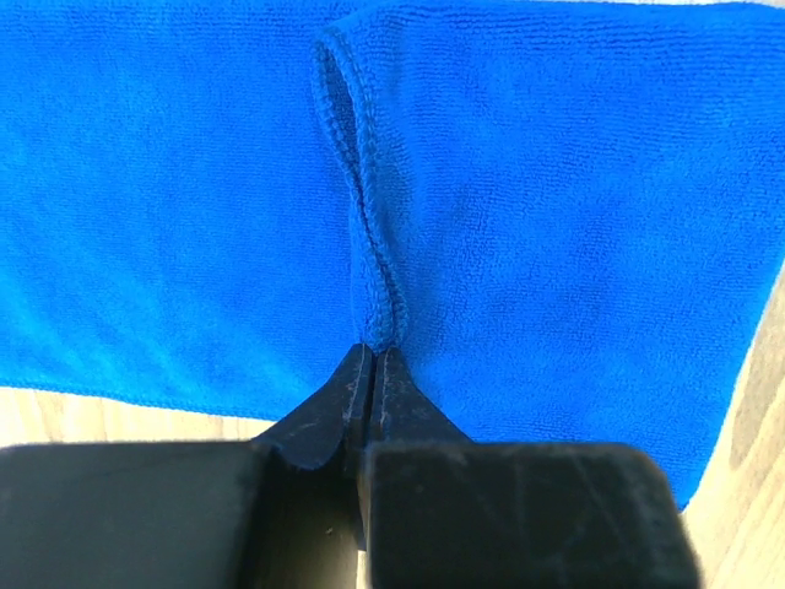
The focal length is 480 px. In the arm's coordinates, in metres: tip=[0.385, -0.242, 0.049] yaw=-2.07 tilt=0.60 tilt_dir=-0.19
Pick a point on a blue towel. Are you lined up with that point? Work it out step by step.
Blue towel: pixel (552, 184)
Going straight down, the gripper lands at: (389, 332)
Error right in the picture ≈ 0.049 m
Error up in the picture ≈ 0.051 m
Picture right, in the arm's axes = (cos(yaw), sin(yaw)) = (cos(-2.07), sin(-2.07)) = (-0.479, -0.878)
Picture up, in the arm's axes = (-sin(yaw), cos(yaw)) = (0.878, -0.479)
Move = error right · picture right + error up · picture up = 0.049 · (-0.479, -0.878) + 0.051 · (0.878, -0.479) = (0.021, -0.067) m
Target = tip + move = (0.385, -0.242) + (0.021, -0.067) = (0.406, -0.309) m
Distance to move = √(0.021² + (-0.067)²) = 0.070 m
Lined up (within 0.02 m)? 0.070 ≥ 0.02, so no
